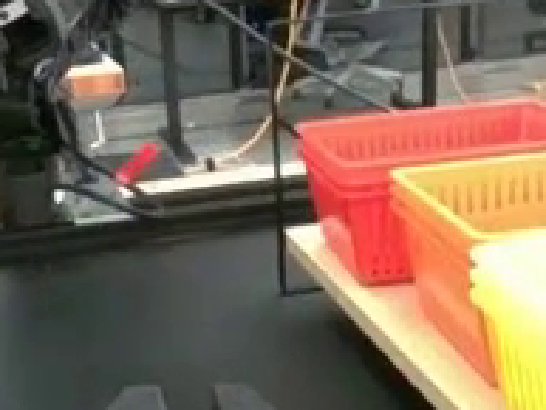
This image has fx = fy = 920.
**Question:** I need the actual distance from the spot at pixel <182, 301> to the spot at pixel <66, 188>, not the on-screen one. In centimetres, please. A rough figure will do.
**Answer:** approx. 17 centimetres

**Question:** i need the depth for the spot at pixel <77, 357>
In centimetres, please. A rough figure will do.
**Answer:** approx. 58 centimetres

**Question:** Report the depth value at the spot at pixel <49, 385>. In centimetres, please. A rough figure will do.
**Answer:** approx. 54 centimetres

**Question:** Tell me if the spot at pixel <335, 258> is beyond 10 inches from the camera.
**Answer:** yep

